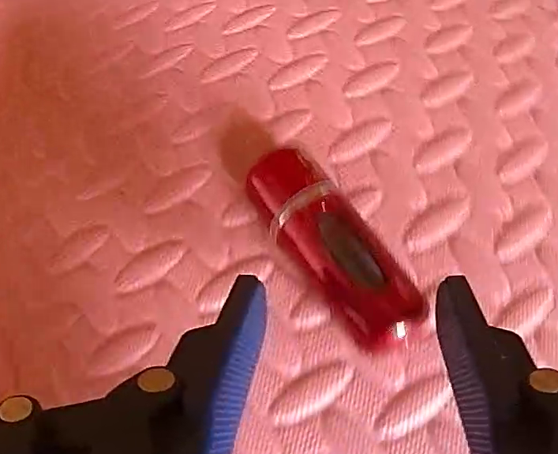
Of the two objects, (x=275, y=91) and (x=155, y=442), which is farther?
(x=275, y=91)

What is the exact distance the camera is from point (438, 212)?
0.535 feet

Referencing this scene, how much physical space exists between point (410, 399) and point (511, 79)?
0.458 ft

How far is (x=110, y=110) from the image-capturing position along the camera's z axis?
200 mm

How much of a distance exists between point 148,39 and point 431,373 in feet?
0.626

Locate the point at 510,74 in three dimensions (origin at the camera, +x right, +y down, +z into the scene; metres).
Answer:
(0.100, -0.065, 0.186)

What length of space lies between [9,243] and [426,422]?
0.166 metres

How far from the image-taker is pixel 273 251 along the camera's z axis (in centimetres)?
16.5

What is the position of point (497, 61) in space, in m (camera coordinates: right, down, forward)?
(0.096, -0.072, 0.190)

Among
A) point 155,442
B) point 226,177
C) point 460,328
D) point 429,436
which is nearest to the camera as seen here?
point 155,442

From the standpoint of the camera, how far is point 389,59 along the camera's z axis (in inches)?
7.73

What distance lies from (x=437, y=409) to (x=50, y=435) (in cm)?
10.8

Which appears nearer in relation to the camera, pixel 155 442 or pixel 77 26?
pixel 155 442

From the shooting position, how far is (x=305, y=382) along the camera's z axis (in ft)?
0.474

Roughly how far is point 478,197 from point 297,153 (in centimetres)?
6.8

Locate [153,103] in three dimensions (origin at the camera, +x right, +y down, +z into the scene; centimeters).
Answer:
(-5.5, -5.1, 19.9)

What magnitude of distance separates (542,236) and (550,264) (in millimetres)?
11

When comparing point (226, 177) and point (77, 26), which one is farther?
point (77, 26)

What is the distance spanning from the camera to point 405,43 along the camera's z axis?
0.652 feet

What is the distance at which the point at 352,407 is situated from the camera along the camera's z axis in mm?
140

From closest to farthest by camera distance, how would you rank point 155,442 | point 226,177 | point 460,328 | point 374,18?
1. point 155,442
2. point 460,328
3. point 226,177
4. point 374,18

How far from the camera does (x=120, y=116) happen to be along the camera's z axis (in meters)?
0.198

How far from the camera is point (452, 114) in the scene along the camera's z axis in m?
0.181
